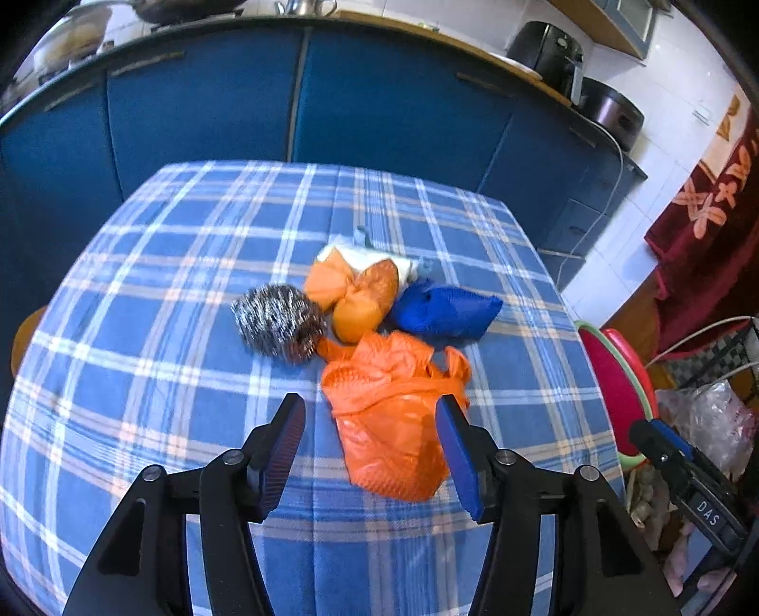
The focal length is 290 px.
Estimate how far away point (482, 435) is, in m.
0.090
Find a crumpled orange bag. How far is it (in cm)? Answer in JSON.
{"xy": [392, 417], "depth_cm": 13.9}
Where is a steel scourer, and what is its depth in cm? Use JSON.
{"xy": [278, 325], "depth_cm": 15.4}
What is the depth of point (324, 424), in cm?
16.3
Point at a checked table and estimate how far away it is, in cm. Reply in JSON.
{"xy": [143, 360], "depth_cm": 15.4}
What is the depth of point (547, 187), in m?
0.689
